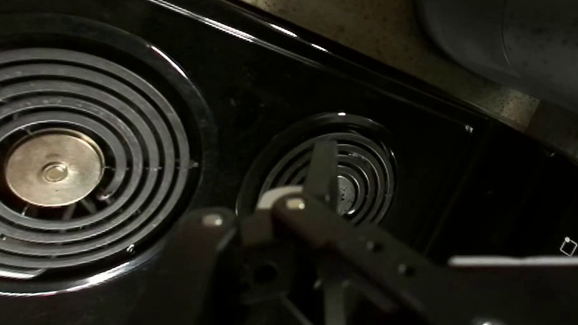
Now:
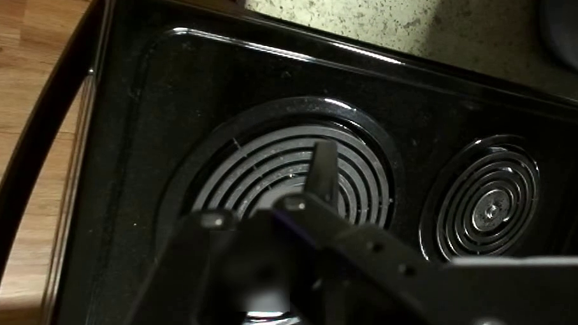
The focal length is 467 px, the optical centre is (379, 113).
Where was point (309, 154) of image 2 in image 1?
[73, 86]
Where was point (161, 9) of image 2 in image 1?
out of view
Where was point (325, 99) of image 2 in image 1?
[105, 26]
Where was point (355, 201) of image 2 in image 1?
[140, 155]
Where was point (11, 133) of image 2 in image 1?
out of view
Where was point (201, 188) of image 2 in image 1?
out of view
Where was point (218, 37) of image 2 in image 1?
out of view
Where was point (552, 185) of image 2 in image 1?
[413, 183]
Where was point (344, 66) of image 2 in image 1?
out of view
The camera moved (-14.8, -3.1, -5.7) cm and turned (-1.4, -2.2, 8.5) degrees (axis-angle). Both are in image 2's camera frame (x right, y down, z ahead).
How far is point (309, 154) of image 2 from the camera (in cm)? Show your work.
Match in image 1: (73, 86)
Lens distortion: small
Without the rotation = (73, 86) rotated by (1.4, 2.2, -8.5) degrees = (96, 119)
Disparity in x = 96 - 309 = -213 px
Pixels from centre = 96 - 379 = -283 px
Depth = (focal length × move right - pixels from centre × move ahead) / disparity = (467 × (-14.8) - (-283) × (-5.7)) / (-213) = (-6911.6 - 1613.1) / (-213) = -8524.7 / (-213) = 40.0 cm
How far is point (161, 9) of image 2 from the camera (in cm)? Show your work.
Match in image 1: out of view, so can't triangulate
Depth by eye ≈ 32.4 cm
